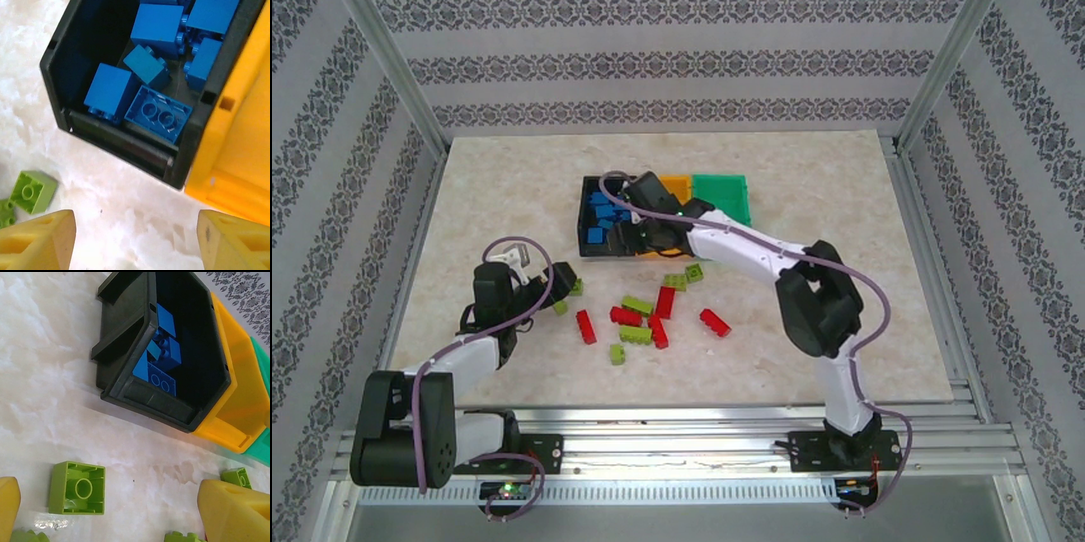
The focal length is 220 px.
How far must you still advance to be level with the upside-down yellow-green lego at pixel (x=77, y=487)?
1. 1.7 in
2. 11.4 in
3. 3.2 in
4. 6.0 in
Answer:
1
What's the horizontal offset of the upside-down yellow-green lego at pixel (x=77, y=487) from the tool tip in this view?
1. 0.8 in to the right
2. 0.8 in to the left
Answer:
2
